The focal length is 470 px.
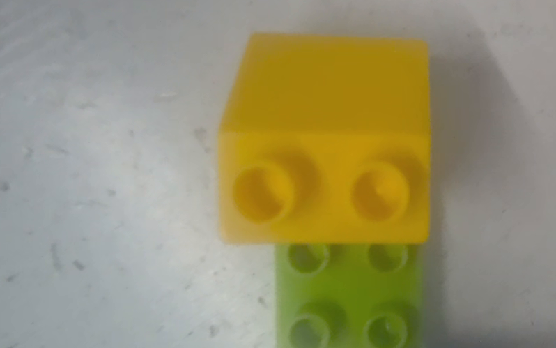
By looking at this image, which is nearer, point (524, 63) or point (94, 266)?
point (524, 63)

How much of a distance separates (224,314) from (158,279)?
1.6 cm

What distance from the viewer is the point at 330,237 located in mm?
78

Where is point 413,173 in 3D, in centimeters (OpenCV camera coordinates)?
(2.2, 0.0, 7.3)

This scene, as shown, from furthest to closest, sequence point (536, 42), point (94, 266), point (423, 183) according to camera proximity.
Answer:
point (94, 266) → point (536, 42) → point (423, 183)

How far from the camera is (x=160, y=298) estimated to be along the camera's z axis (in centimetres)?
11.7

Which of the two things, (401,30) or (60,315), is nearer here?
(401,30)

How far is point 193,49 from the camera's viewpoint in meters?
0.108

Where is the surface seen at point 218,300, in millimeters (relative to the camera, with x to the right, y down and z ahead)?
(-11, 27, 115)

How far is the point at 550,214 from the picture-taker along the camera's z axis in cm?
9.9

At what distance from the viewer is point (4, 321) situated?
0.406ft

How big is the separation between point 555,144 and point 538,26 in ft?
0.084

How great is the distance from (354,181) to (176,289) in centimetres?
5.8

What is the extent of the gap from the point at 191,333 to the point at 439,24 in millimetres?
86

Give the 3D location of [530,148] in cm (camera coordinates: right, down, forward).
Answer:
(5.8, -0.5, 9.7)

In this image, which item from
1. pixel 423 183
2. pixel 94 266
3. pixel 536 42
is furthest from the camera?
pixel 94 266

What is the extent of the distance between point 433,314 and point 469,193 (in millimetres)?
29

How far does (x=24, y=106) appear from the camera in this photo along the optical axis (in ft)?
0.381

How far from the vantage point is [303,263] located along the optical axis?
0.096 m

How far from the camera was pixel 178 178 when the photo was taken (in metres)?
0.113

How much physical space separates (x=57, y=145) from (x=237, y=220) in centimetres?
5.5

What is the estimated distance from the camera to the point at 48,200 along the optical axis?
0.118 m

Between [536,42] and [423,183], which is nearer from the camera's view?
[423,183]
